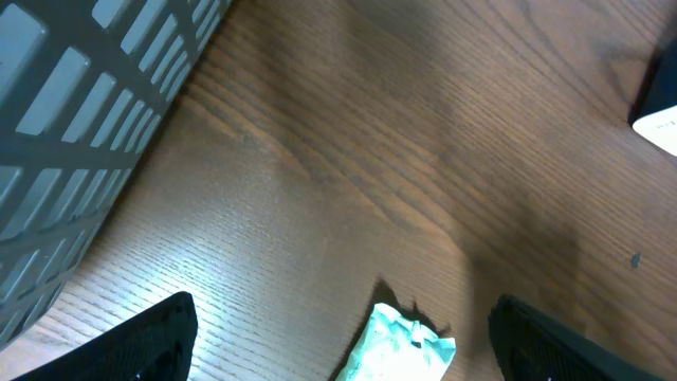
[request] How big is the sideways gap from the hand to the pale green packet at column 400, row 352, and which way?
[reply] Right: 1.8 inches
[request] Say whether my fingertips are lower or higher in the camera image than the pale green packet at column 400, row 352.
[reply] Higher
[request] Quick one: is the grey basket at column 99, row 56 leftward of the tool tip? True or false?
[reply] True
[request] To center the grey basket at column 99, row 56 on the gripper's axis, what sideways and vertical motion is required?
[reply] Left: 2.9 inches, up: 2.5 inches
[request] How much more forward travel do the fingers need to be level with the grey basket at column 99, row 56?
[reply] 1.7 inches
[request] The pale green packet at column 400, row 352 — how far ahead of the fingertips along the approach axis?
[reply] 4.4 inches
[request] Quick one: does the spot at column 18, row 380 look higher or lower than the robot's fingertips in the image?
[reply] Lower
